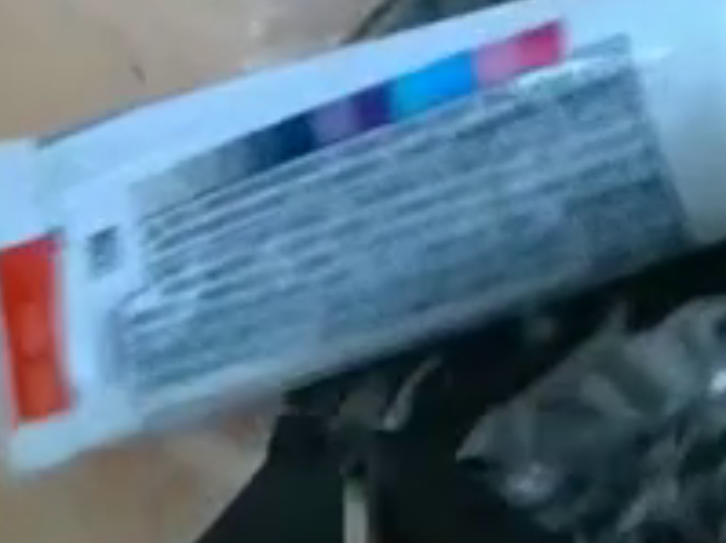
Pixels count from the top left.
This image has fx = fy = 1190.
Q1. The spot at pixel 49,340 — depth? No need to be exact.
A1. Close to 11 cm.

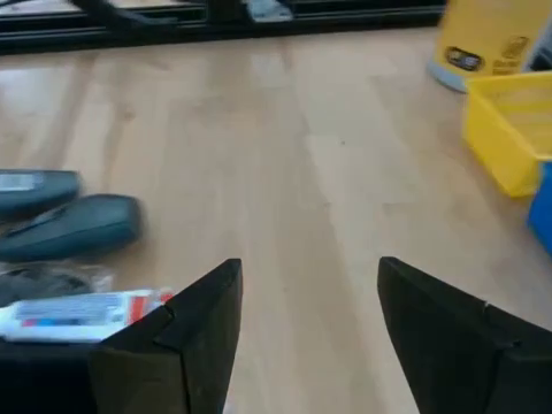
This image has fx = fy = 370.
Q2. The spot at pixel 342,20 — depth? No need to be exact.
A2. Close to 51 cm.

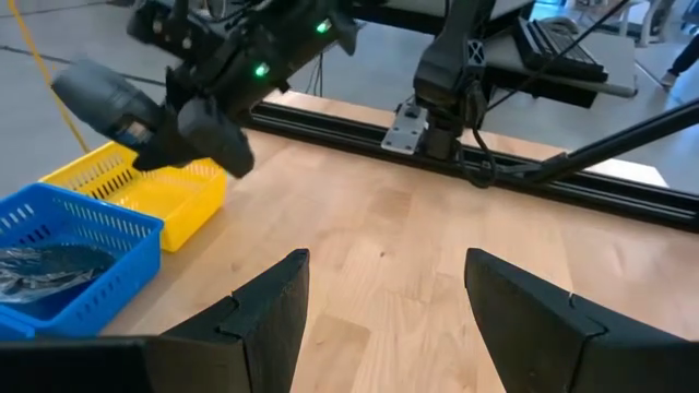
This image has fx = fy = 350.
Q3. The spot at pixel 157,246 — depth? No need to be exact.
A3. Close to 32 cm.

